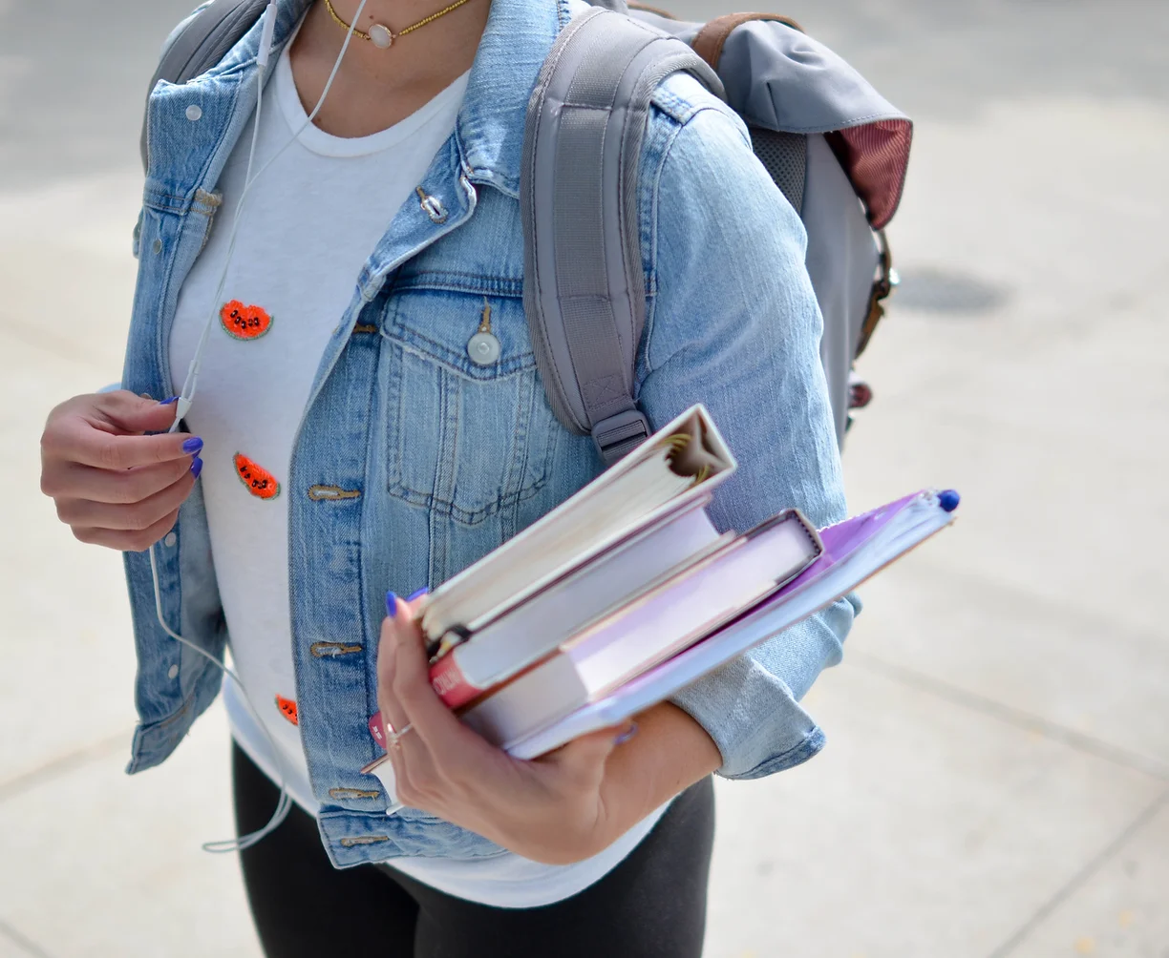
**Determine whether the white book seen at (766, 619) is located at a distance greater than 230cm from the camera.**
No.

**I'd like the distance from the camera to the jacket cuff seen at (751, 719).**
115.9cm.

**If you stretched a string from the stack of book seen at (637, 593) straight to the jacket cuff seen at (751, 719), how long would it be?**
19.1cm.

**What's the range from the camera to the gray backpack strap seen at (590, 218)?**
114.9cm.

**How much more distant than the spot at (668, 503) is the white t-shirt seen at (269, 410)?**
30.1cm.

